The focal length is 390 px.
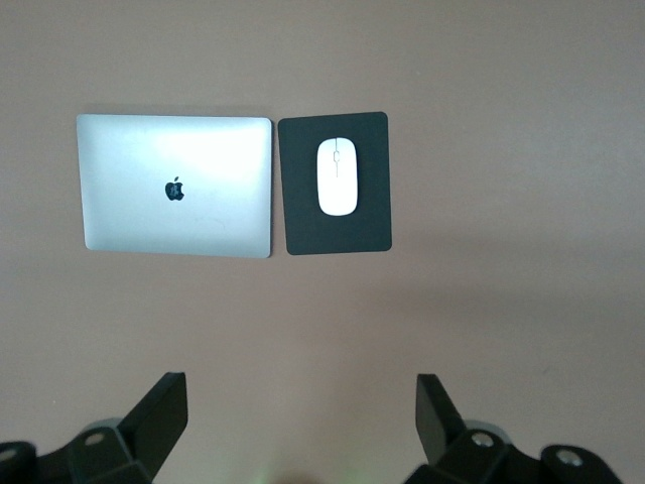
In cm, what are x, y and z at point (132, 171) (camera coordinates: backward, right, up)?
(-60.6, -30.1, 11.6)

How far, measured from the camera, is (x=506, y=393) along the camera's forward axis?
2.092 feet

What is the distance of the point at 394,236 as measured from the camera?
0.605m

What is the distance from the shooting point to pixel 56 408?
69.0cm

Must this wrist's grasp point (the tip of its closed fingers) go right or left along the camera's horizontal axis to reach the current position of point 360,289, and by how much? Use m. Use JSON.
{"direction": "right", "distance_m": 0.065}

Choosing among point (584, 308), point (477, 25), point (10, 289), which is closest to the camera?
point (477, 25)

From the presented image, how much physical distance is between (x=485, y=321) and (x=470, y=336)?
0.112ft

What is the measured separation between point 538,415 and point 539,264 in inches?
10.11

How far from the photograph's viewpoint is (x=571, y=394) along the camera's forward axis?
0.631m

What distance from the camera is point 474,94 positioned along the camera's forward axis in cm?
56.4

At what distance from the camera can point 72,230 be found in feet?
2.078

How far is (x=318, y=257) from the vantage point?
24.31 inches

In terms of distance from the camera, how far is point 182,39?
22.61 inches

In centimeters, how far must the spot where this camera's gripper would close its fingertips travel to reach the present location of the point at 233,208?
47.5

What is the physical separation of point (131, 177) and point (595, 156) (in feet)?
2.299

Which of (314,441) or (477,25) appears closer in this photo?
(477,25)

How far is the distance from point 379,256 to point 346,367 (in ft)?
0.637

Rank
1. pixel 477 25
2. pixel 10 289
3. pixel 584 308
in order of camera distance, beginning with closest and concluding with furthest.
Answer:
pixel 477 25
pixel 584 308
pixel 10 289

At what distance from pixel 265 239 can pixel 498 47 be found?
17.29 inches

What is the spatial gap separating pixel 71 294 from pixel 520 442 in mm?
795

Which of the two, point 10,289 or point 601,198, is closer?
point 601,198

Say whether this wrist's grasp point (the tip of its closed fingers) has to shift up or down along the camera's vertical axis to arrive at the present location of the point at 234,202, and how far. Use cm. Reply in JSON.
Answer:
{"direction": "up", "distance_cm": 13.0}

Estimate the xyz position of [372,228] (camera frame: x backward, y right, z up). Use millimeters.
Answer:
(-605, 72, 28)

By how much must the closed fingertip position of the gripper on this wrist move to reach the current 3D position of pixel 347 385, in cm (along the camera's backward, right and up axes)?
(-48.7, 4.6, -17.0)

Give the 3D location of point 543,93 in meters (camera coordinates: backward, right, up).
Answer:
(-0.558, 0.314, 0.221)

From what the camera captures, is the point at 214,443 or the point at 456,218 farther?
the point at 214,443

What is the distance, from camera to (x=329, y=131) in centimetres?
58.5
